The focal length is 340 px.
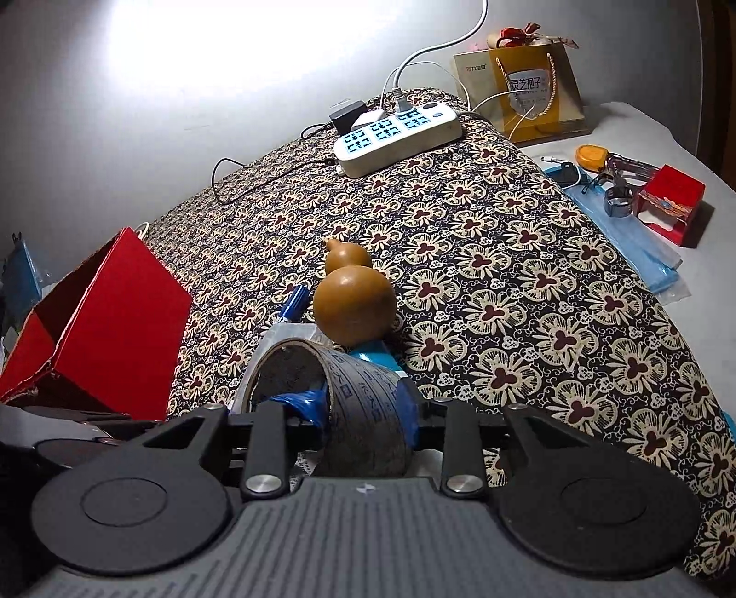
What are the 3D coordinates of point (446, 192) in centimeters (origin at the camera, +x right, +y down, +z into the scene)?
(8.0, -10.8, 32.7)

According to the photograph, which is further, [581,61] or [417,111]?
[581,61]

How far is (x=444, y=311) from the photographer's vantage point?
24.2 centimetres

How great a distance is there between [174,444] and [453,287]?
21.9 cm

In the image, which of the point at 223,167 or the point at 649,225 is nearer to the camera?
the point at 649,225

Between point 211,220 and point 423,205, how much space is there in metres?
0.38

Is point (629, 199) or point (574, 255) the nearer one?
point (574, 255)

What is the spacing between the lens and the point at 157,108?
0.52m

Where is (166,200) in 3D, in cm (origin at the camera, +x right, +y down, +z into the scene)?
(-46.1, -22.9, 66.9)

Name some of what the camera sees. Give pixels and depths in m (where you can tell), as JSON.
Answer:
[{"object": "blue plastic bag", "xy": [635, 247], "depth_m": 0.334}, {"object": "orange tape measure", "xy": [590, 155], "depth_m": 0.446}, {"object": "tape roll", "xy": [363, 396], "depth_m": 0.125}, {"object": "small red box", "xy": [671, 207]}]

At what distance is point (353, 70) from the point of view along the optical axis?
1.796ft

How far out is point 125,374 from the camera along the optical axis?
0.25 m

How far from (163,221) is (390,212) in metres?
0.58

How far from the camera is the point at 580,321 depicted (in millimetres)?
194

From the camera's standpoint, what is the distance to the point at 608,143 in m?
0.48

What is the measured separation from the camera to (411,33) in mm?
502

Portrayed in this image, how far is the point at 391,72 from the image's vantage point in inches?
21.98

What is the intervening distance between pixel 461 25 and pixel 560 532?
2.436 feet
